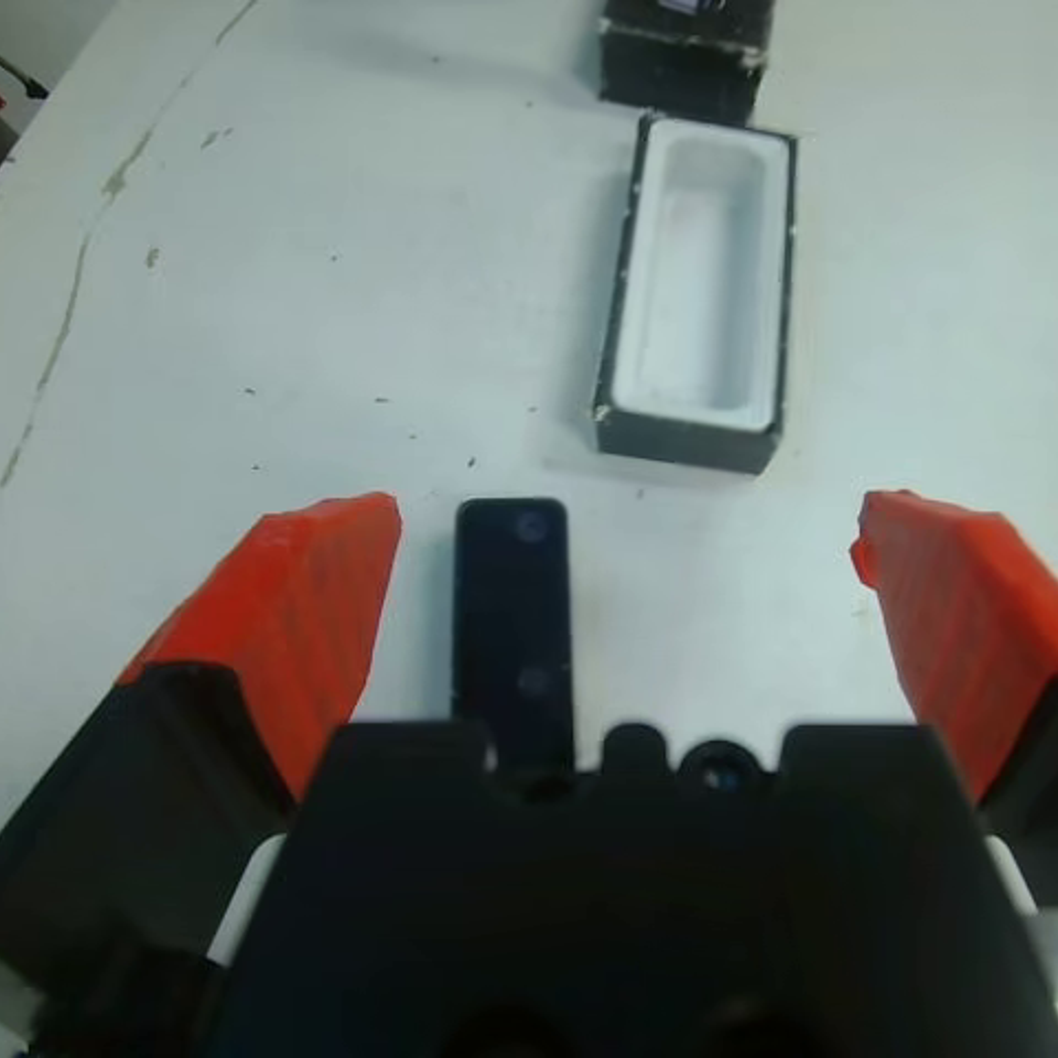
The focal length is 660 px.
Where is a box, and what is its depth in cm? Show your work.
Location: (620, 285)
Endpoints: (615, 281), (790, 307)
Size in the image = √((790 - 615)² + (307 - 281)²) = 177 px
Actual size ≈ 4.9 cm
Depth = focal length · actual size / size in the image = 660 · 4.9 / 177 = 18.3 cm
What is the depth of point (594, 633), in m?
0.17
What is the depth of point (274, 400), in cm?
18.1
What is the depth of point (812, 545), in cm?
18.4
